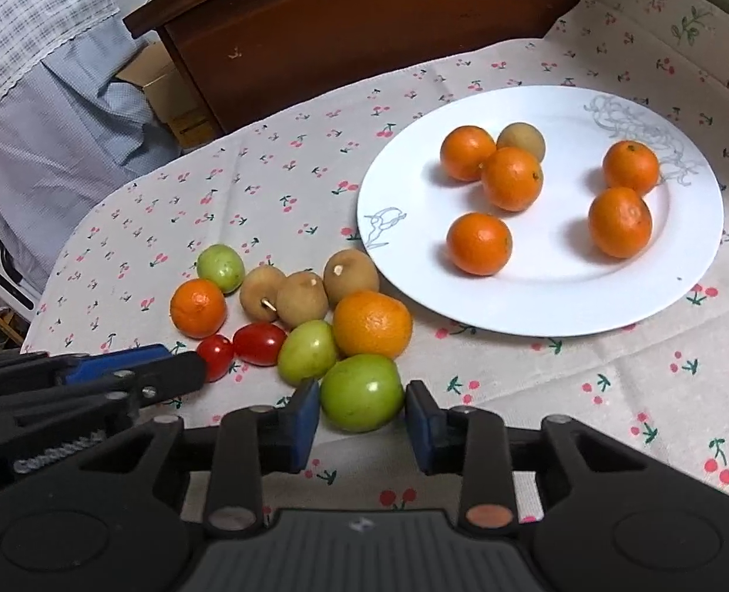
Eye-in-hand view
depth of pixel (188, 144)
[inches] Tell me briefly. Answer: It's 24.6 inches away.
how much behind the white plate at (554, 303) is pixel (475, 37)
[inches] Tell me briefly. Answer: Pixel (475, 37) is 7.6 inches farther back.
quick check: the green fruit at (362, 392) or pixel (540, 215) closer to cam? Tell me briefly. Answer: Closer: the green fruit at (362, 392)
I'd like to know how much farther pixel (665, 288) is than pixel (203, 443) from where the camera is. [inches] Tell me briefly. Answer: Something like 2.6 inches.
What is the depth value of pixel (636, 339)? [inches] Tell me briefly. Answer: Around 6.1 inches.
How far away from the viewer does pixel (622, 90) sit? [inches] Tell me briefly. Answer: I'd estimate 10.5 inches.
